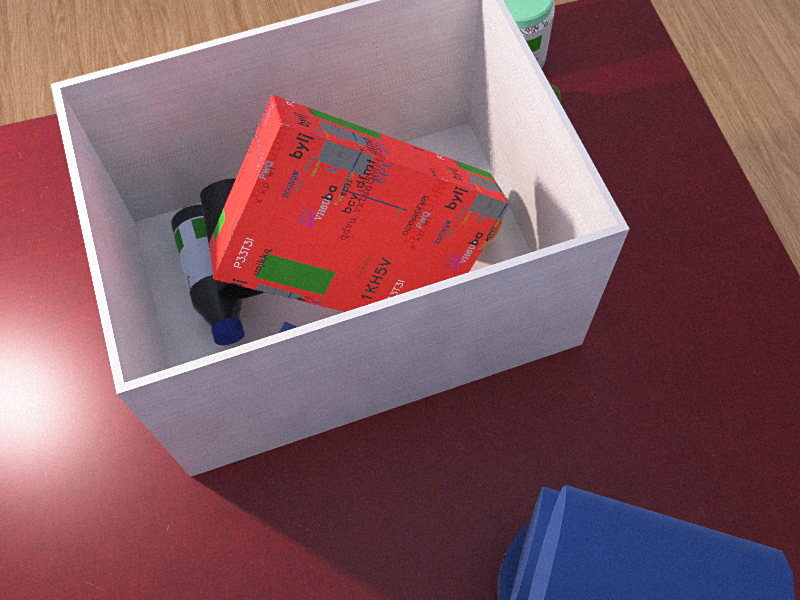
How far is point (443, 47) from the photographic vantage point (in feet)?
2.82

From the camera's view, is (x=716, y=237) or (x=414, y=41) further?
(x=716, y=237)

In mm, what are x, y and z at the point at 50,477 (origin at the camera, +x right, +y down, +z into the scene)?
(-328, 167, 812)

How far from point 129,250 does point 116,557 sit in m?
0.28

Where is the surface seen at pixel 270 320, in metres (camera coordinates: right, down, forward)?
(-0.131, 0.021, 0.878)

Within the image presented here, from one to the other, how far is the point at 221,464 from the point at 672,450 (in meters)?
0.42

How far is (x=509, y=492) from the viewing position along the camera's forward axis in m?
0.80

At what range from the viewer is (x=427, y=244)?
0.78m

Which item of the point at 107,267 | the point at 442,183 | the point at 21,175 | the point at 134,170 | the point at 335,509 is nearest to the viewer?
the point at 107,267

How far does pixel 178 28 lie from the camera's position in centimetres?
187.6

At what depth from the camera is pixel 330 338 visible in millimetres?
653

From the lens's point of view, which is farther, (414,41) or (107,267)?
(414,41)

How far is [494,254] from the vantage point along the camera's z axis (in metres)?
0.91

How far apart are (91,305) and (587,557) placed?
2.074 ft

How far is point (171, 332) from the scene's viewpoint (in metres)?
0.87

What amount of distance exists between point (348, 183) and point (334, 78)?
0.582ft

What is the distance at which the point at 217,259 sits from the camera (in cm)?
74.5
